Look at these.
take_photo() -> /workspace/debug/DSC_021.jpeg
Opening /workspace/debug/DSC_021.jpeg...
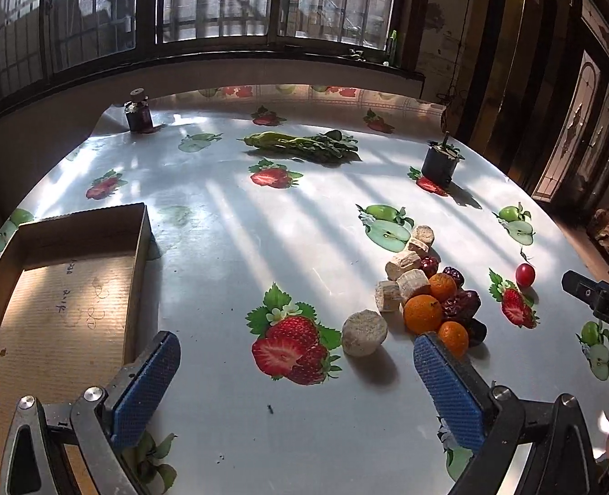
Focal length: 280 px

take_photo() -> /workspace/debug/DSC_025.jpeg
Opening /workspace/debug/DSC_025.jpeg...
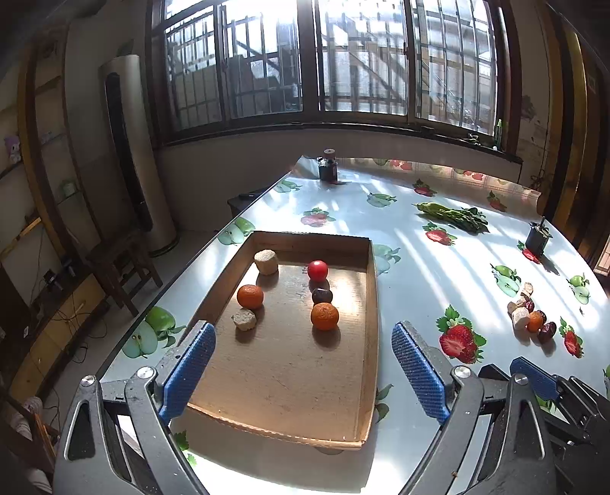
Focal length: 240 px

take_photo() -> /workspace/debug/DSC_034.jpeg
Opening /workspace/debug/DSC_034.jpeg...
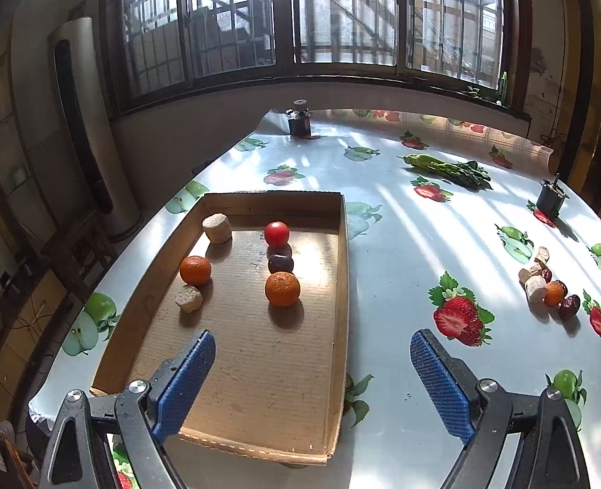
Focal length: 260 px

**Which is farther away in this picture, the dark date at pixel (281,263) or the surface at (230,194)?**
surface at (230,194)

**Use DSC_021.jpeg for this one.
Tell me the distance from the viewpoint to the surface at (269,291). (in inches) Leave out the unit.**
9.4

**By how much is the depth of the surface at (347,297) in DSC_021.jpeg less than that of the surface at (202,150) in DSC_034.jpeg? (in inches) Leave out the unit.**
48.1

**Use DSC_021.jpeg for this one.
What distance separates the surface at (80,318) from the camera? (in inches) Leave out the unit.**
7.2

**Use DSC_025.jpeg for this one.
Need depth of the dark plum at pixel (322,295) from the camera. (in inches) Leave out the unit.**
11.4

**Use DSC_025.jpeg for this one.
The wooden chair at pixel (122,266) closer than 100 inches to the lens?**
yes

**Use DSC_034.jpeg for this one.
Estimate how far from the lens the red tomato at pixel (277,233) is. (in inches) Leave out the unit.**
11.4

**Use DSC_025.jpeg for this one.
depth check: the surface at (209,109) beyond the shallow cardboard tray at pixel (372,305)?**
yes

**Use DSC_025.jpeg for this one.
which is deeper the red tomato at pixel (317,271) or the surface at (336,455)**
red tomato at pixel (317,271)

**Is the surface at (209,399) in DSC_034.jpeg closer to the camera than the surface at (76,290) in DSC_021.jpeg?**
yes

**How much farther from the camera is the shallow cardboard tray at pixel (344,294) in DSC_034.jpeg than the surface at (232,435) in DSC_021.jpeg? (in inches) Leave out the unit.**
2.6

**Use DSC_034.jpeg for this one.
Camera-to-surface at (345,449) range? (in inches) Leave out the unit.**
5.5

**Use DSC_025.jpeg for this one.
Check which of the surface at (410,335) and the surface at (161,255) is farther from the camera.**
surface at (161,255)

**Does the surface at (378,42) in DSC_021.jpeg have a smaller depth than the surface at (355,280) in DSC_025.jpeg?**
no

